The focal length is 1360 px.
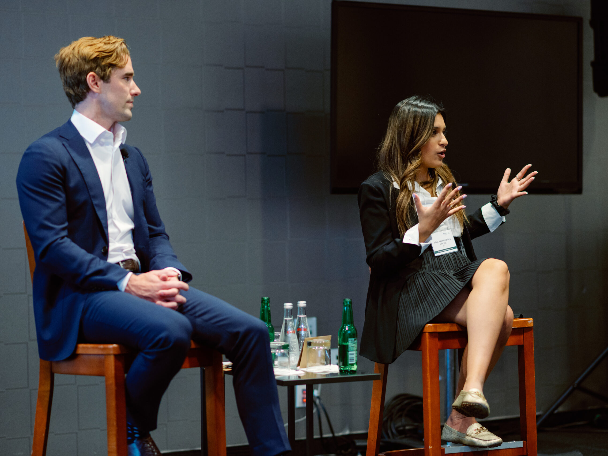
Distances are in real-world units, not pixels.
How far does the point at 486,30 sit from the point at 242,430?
2.34 m

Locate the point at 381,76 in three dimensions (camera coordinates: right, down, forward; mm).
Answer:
(368, -723, 6476)

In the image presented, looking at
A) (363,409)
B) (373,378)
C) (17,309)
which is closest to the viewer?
(373,378)

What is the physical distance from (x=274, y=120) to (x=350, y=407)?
5.00ft

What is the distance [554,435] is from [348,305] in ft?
7.89

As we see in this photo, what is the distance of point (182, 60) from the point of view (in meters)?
6.45

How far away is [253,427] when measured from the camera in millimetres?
3786

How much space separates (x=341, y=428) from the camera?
6924mm

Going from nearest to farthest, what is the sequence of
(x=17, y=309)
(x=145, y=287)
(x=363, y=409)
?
(x=145, y=287), (x=17, y=309), (x=363, y=409)

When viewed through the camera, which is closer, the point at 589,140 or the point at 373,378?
the point at 373,378

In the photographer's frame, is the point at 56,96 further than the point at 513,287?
No

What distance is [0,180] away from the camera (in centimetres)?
590

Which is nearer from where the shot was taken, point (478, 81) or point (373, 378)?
point (373, 378)

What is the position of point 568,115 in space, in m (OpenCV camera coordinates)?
(1.39, -0.59, 7.14)

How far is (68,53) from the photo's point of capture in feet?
13.4

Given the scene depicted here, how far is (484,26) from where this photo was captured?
22.4 ft

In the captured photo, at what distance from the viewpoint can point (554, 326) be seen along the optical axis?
7.73m

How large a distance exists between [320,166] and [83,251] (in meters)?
3.29

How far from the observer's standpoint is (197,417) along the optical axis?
643 centimetres

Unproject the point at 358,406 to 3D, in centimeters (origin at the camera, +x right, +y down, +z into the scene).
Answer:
(28, 92, 699)

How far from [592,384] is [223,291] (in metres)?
2.54

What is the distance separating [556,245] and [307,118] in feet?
5.92

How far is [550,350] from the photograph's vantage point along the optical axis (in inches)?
304
